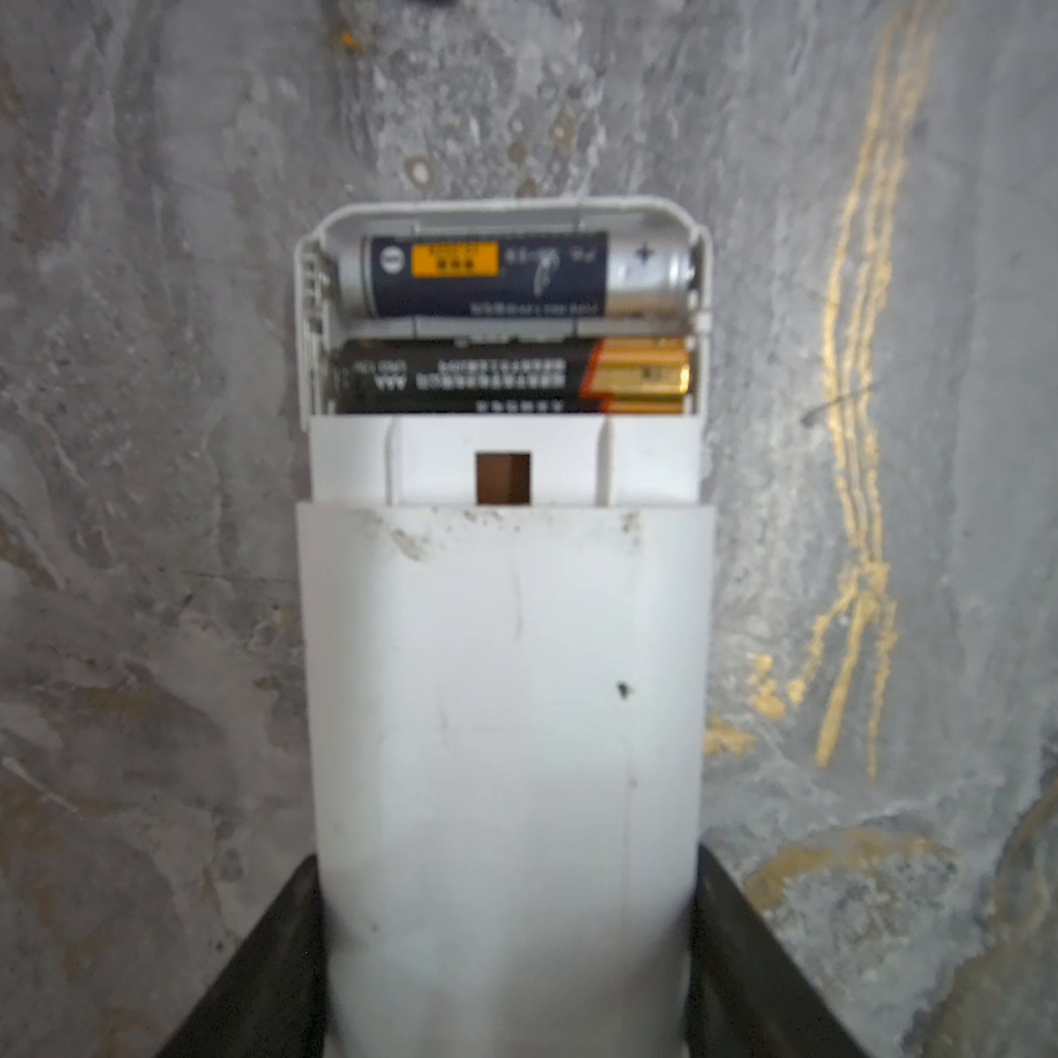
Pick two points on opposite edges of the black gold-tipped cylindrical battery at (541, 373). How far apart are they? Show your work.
True size ≈ 4.6 cm
Edges: (332, 377), (690, 371)
Apparent size = √((690 - 332)² + (377 - 371)²) = 358 px
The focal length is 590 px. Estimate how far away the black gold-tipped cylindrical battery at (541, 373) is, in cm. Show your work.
Distance = focal length · true size / apparent size = 590 · 4.6 / 358 = 7.6 cm
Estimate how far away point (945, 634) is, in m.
0.090
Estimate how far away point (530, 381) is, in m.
0.076
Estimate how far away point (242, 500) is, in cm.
9.1
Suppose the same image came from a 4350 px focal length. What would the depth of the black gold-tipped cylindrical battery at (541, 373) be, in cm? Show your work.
Distance = focal length · true size / apparent size = 4350 · 4.6 / 358 = 55.9 cm
